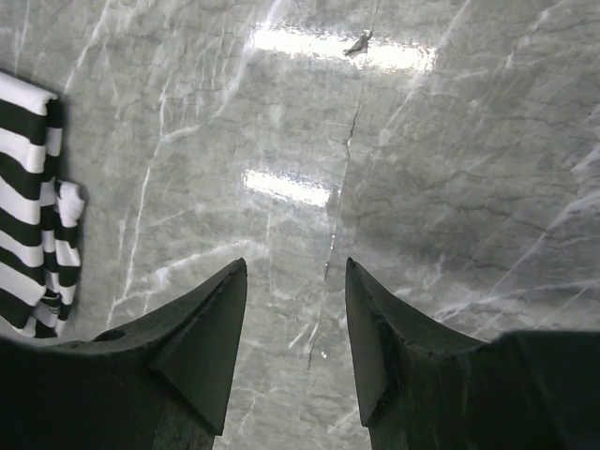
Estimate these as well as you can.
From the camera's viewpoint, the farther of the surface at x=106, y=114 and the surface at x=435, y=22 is the surface at x=106, y=114.
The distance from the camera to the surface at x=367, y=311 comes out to 9 cm.
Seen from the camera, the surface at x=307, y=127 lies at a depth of 17 cm.
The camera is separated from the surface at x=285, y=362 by 23 cm.
